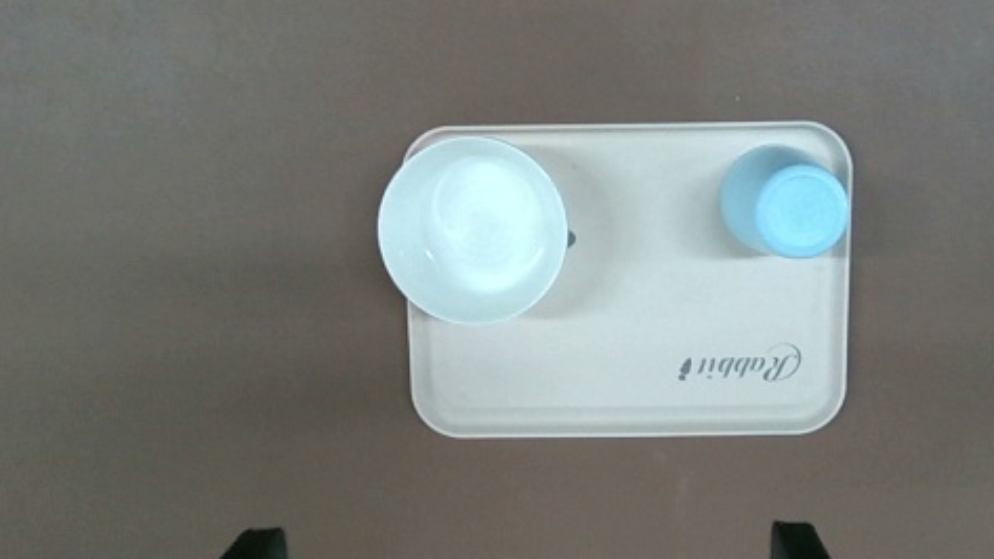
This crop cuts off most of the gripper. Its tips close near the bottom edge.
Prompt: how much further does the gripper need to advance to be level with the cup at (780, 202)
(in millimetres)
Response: 319 millimeters

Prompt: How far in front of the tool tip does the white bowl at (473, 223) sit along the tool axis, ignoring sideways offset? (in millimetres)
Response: 391 millimeters

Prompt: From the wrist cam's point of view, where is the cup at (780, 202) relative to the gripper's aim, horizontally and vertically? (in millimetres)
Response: 125 millimeters to the right / 52 millimeters up

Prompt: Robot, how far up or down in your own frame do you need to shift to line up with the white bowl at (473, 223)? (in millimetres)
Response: 34 millimeters up

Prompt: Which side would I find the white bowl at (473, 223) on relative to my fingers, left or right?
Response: left

